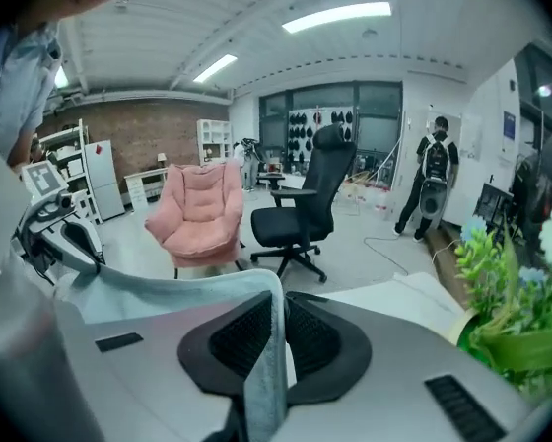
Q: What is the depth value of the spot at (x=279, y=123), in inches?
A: approximately 138.3 in
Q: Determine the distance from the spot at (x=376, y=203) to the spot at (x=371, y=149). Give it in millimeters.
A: approximately 1182 mm
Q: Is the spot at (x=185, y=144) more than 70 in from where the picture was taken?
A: yes
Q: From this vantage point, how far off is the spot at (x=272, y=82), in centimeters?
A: approximately 283.8 cm
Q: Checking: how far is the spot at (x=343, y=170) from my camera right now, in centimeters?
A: approximately 81.5 cm
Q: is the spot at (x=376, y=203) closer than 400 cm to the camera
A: yes
